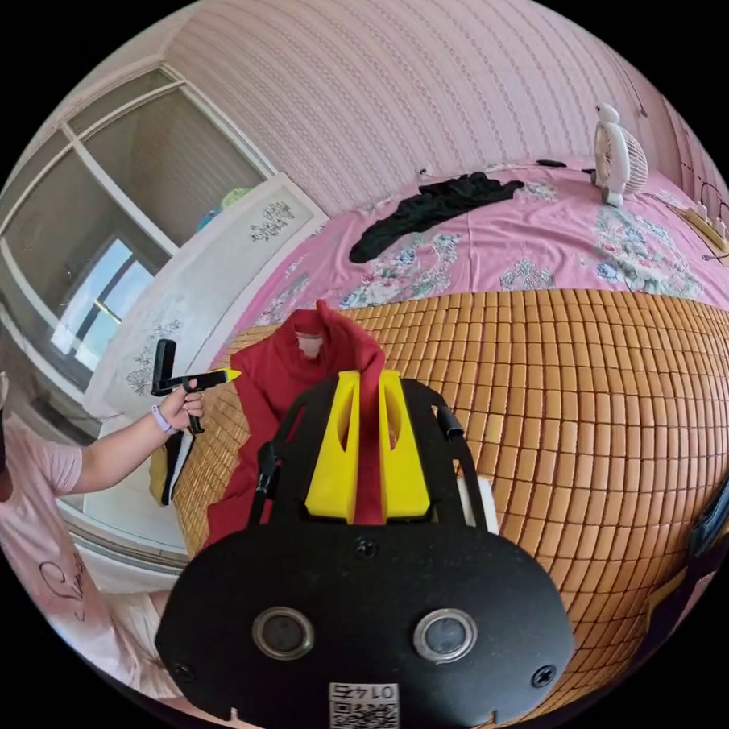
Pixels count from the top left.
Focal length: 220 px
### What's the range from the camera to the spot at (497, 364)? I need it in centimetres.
29.2 centimetres

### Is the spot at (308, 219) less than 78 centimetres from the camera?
No

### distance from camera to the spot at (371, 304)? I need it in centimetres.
55.3 centimetres

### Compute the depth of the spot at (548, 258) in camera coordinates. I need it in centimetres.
33.3 centimetres

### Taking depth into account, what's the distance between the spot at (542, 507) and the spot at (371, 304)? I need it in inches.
20.6 inches

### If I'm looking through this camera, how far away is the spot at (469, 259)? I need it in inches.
17.7 inches

